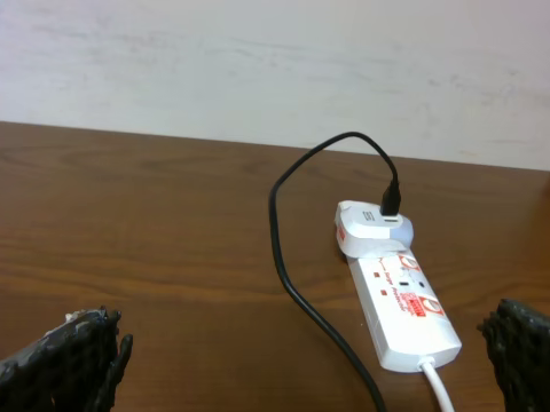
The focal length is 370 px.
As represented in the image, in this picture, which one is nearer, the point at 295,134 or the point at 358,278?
the point at 358,278

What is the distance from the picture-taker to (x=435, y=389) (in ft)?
0.80

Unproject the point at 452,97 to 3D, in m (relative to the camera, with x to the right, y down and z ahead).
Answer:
(0.284, -0.174, 0.578)

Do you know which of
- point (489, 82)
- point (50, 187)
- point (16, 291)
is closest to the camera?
point (16, 291)

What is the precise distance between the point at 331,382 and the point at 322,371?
10 millimetres

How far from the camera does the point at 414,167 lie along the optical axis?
59.2 centimetres

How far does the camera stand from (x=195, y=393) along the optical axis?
24.4 cm

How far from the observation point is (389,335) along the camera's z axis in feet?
0.88

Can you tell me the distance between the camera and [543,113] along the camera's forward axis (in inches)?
23.30

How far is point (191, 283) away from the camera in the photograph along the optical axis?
32.8 cm

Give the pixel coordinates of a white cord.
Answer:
(434, 383)

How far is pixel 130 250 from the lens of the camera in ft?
1.18

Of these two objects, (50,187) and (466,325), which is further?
(50,187)

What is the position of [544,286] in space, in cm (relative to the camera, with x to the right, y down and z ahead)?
(28.1, 8.4, 37.0)

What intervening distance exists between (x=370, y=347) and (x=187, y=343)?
0.14 metres

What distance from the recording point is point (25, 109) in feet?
1.92

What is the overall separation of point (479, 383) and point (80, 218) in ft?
1.29

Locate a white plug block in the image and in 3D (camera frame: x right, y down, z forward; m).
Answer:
(372, 224), at (0.089, 0.017, 0.333)

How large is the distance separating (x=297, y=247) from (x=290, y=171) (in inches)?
6.76
